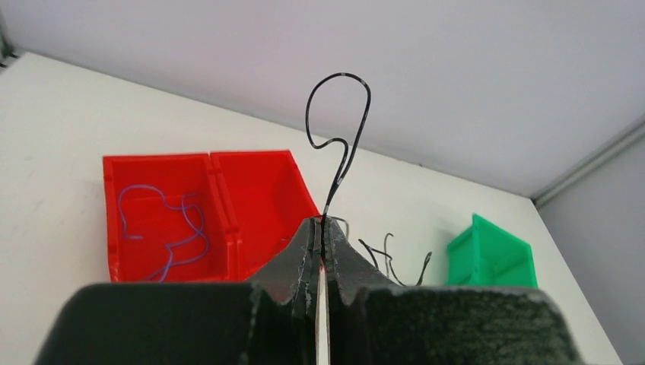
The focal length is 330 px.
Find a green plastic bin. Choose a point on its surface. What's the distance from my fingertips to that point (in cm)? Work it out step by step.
Where the fingertips would meet: at (323, 226), depth: about 14.9 cm
Green plastic bin: at (489, 255), depth: about 61.4 cm
Forward = object depth - fingertip depth = 61.4 - 14.9 = 46.5 cm
Right of the fingertips: about 30.6 cm
Down from the fingertips: about 11.2 cm
Total distance = sqrt(forward^2 + right^2 + down^2) = sqrt(46.5^2 + 30.6^2 + 11.2^2) = 56.8 cm
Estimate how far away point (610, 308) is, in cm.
68.2
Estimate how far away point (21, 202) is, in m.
0.387
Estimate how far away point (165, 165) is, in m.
0.411
